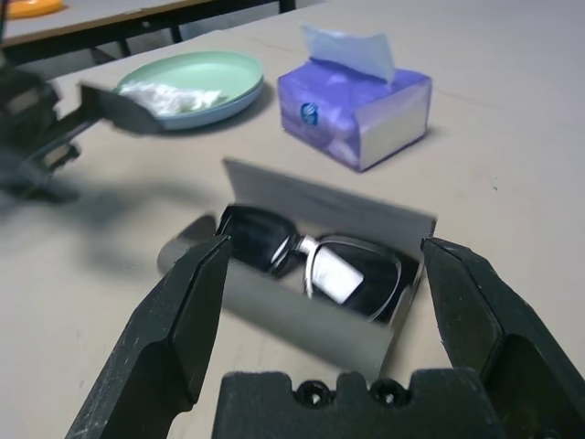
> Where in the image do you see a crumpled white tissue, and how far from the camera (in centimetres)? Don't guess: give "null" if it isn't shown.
(163, 93), 40.7 centimeters
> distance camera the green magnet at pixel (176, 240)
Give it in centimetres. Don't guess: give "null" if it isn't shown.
null
